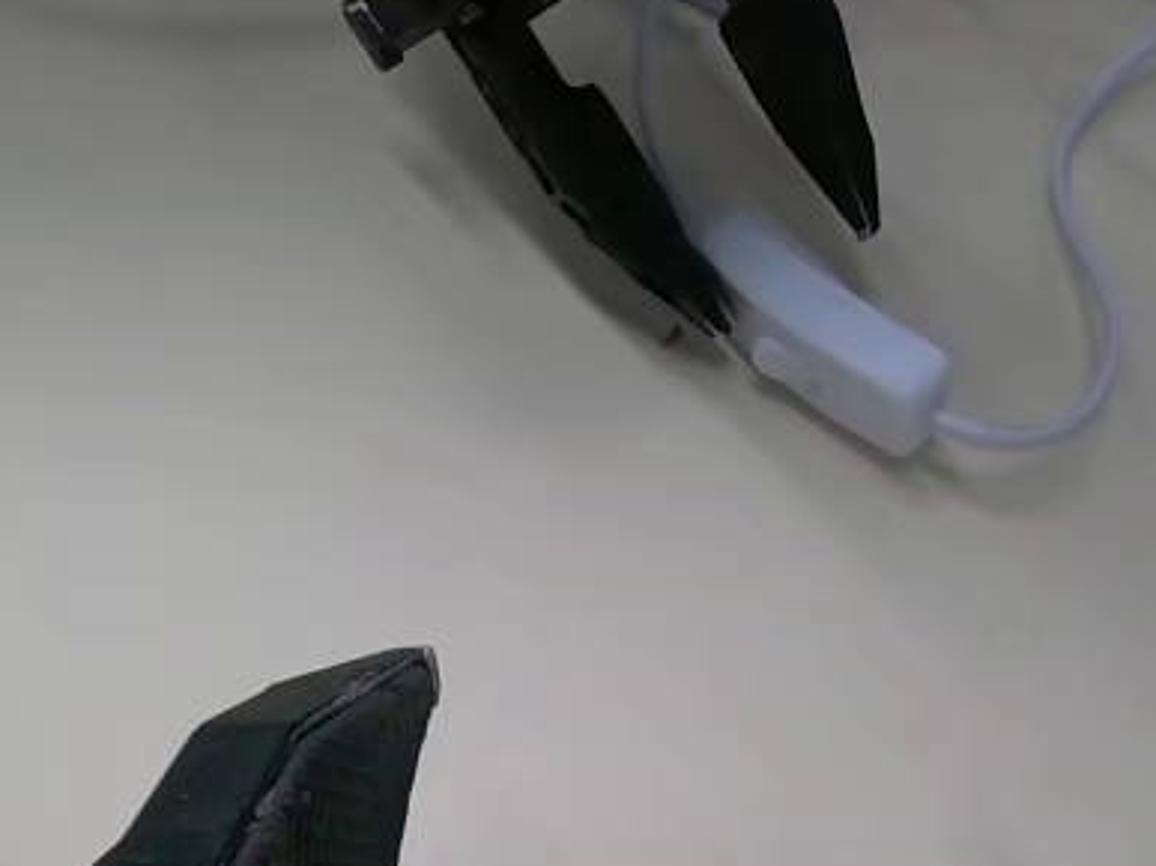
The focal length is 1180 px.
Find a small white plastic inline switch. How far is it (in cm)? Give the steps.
Location: (828, 344)
Edges: (702, 253), (931, 420)
Apparent span = √((931 − 702)² + (420 − 253)²) = 283 px
Actual span ≈ 5.7 cm
Distance = focal length × actual span / apparent span = 1180 × 5.7 / 283 = 23.8 cm
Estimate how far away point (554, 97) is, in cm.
22.4
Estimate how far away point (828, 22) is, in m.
0.229
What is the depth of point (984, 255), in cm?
27.1
